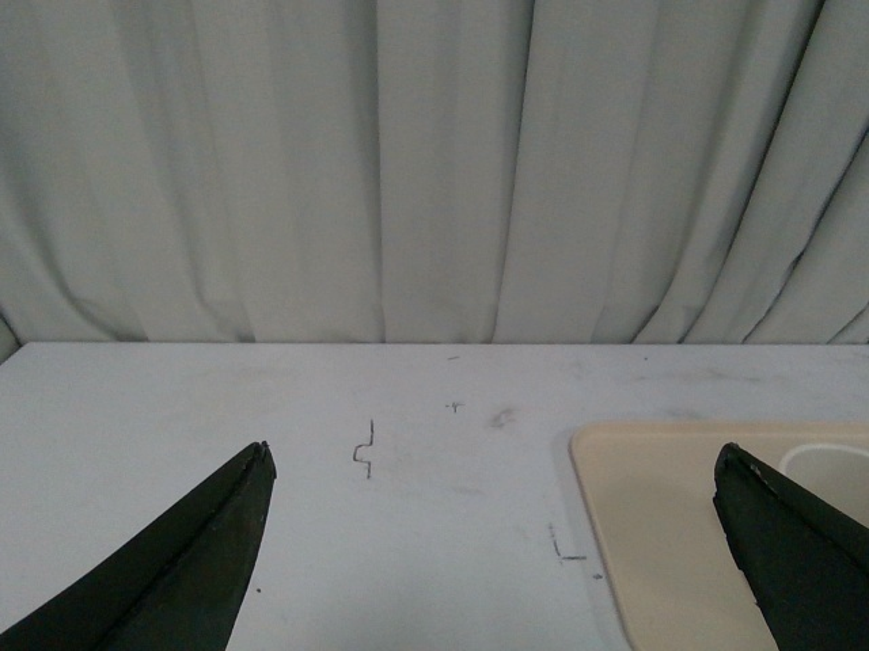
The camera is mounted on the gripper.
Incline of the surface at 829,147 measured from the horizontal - 82°
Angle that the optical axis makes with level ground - 29°
